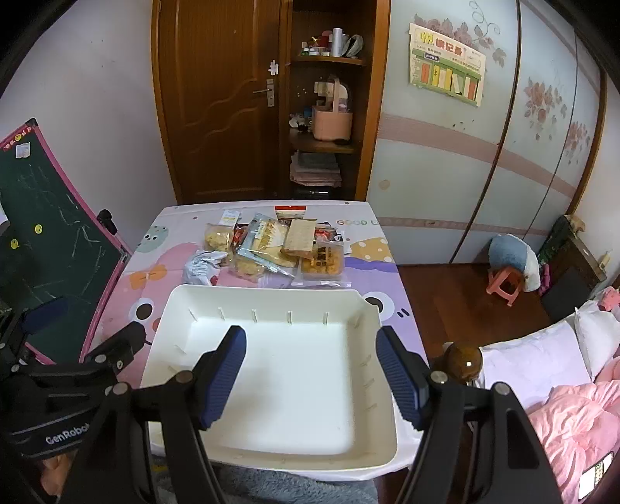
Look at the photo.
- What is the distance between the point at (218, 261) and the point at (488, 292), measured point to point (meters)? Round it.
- about 1.66 meters
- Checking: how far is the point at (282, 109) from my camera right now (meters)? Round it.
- about 1.24 meters
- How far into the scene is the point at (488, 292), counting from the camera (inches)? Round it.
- about 51 inches
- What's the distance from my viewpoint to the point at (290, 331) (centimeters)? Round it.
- about 38 centimeters
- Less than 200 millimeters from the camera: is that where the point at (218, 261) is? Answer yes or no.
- no
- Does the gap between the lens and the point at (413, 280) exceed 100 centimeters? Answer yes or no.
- yes
